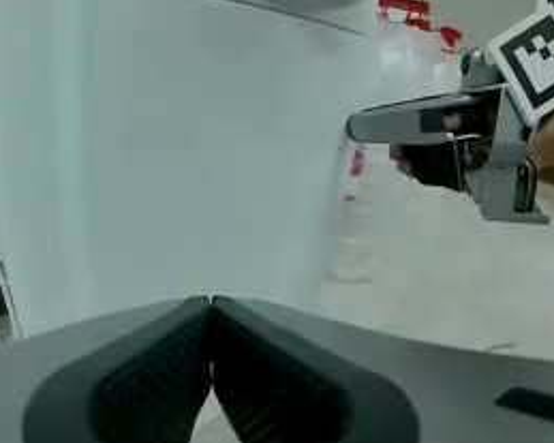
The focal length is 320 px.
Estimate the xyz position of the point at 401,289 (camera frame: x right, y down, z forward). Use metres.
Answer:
(0.219, 0.125, 0.593)

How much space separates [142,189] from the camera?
14.5 cm

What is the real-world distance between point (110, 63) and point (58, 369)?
0.11m

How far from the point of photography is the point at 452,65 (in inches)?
29.06

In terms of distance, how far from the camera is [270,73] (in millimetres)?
177

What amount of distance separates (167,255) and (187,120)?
7.7 centimetres

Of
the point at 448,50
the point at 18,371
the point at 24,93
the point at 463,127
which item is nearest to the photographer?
the point at 18,371

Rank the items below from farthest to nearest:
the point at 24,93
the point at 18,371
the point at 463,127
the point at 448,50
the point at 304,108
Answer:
the point at 448,50, the point at 463,127, the point at 304,108, the point at 24,93, the point at 18,371

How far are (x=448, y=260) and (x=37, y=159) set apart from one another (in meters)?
0.74

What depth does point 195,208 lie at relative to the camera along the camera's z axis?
0.584 feet

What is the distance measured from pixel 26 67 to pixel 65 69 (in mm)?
14

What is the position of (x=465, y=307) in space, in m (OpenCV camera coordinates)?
(0.340, 0.165, 0.587)

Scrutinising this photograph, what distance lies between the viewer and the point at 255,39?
0.16 m

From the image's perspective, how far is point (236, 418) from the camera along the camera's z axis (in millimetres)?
109

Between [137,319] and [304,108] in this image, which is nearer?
[137,319]

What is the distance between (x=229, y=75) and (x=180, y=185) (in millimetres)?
63

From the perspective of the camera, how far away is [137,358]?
0.08 meters

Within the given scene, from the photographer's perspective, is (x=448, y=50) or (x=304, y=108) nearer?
(x=304, y=108)

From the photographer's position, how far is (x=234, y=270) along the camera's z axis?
0.23 m

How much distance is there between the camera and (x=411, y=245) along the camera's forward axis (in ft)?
2.22

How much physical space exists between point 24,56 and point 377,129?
25.6cm

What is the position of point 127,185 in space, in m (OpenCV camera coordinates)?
(-0.068, -0.015, 0.137)

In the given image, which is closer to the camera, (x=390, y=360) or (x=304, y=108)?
(x=390, y=360)
